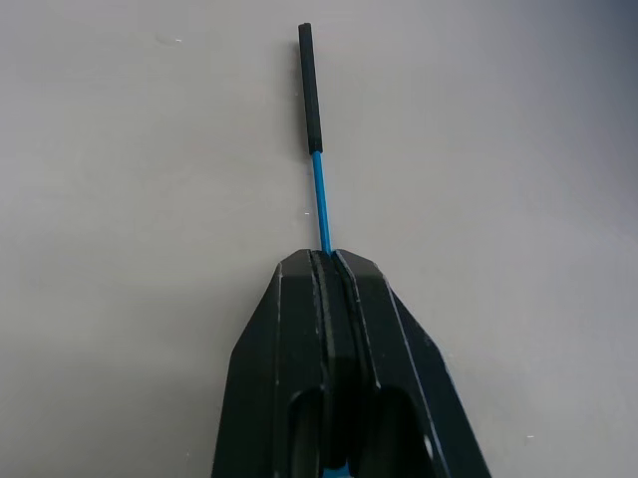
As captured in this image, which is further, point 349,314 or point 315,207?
point 315,207

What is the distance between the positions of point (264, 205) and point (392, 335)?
0.061 metres

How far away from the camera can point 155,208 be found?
0.110 m

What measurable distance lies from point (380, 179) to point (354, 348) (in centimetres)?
6.9

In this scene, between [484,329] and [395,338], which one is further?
[484,329]

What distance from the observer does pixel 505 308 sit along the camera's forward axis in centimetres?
10.7

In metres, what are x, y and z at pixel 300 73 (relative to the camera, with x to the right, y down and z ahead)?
(-0.005, -0.054, 0.129)

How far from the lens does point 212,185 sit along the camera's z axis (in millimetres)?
114

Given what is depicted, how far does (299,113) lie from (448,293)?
0.070 meters

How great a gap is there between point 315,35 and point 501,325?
110mm

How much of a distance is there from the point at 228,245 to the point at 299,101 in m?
0.052

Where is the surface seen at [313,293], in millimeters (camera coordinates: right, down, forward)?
(0, 10, 68)

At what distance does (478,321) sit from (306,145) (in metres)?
0.070

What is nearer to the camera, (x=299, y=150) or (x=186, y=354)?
(x=186, y=354)

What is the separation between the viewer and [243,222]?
0.361ft

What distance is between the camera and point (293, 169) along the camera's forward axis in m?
0.115

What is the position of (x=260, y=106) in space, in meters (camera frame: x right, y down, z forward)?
(-0.017, -0.041, 0.124)

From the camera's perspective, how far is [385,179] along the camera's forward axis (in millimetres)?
120

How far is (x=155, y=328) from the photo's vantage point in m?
0.097

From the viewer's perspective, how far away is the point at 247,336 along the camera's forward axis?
0.211 ft

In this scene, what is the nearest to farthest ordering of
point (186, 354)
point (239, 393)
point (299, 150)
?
point (239, 393), point (186, 354), point (299, 150)

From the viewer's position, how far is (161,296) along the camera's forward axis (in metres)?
0.101

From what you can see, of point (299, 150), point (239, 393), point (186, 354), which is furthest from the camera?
point (299, 150)
